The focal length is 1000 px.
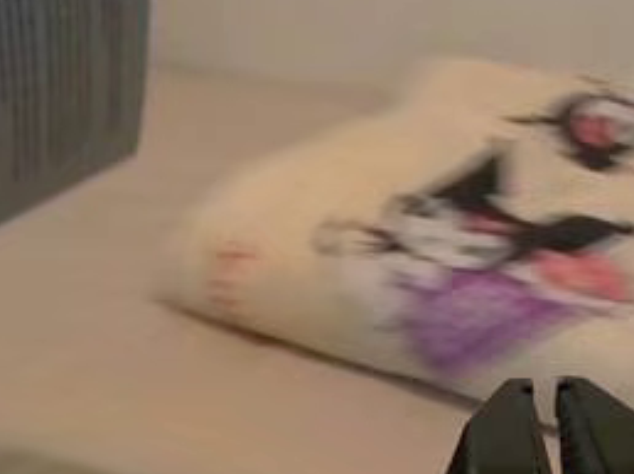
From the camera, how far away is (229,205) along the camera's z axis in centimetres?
80.4

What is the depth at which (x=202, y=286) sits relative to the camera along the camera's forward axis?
0.775m

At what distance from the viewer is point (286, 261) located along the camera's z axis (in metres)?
0.738

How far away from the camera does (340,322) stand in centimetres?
69.9

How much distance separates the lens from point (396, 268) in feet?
2.264

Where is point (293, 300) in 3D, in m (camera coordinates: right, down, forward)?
(-0.015, 0.047, 0.723)

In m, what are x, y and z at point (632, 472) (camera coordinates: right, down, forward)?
(0.027, 0.021, 0.083)

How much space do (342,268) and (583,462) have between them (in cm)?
62.4

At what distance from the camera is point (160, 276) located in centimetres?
81.0

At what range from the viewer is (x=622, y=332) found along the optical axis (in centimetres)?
61.2

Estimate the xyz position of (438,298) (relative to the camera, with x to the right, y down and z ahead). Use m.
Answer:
(0.082, 0.042, 0.661)

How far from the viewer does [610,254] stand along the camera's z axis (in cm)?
69.1

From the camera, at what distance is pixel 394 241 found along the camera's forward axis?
0.716 meters

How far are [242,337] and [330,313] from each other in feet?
0.341

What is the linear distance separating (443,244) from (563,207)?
118 millimetres
